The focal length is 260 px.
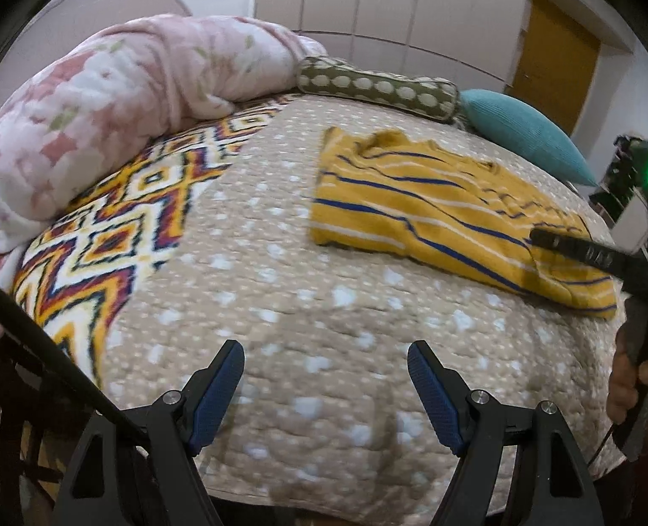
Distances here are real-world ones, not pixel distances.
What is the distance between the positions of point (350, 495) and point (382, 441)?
37 mm

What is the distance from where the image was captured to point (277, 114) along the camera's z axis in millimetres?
452

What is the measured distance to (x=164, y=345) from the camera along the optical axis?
0.129 metres

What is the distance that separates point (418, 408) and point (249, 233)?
0.183 meters

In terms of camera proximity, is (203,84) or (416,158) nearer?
(416,158)

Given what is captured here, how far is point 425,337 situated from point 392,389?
4.5cm

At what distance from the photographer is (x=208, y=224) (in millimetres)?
215

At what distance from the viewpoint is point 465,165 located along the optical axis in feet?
1.124

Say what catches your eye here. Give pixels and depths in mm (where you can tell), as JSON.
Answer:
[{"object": "teal pillow", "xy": [524, 135], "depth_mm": 418}, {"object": "patterned bolster", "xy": [375, 90], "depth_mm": 511}, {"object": "pink floral duvet", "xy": [117, 118]}, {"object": "beige dotted quilt", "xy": [308, 312], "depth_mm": 167}, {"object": "zigzag blanket", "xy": [117, 236], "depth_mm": 207}]

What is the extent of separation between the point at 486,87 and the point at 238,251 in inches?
90.92

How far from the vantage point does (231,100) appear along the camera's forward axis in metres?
0.461

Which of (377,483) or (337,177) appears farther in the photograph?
(337,177)

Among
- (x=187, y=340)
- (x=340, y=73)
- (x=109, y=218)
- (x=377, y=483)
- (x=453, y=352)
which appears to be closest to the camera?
(x=377, y=483)

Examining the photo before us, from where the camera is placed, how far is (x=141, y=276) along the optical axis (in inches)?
6.89

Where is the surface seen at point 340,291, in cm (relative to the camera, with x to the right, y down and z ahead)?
(1.2, 2.0, 18.4)

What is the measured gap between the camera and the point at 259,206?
0.792ft

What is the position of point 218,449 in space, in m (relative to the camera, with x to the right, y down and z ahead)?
(-0.058, 0.100, 0.105)

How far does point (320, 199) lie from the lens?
204mm
